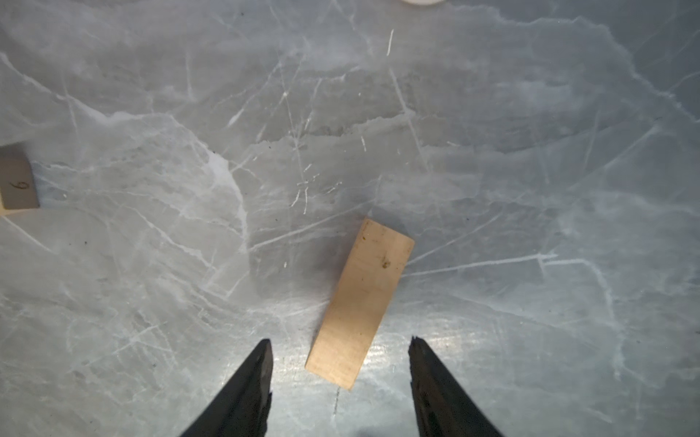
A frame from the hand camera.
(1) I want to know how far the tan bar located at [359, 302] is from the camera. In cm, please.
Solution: Along the camera's viewing axis, the tan bar located at [359, 302] is 11.5cm out.
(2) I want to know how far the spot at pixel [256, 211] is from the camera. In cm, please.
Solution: Along the camera's viewing axis, the spot at pixel [256, 211] is 13.0cm out.
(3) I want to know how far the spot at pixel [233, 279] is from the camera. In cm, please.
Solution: Along the camera's viewing axis, the spot at pixel [233, 279] is 13.3cm out.
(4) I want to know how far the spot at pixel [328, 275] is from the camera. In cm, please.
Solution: Along the camera's viewing axis, the spot at pixel [328, 275] is 13.0cm out.
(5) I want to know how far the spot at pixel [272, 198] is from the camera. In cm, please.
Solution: Along the camera's viewing axis, the spot at pixel [272, 198] is 12.9cm out.
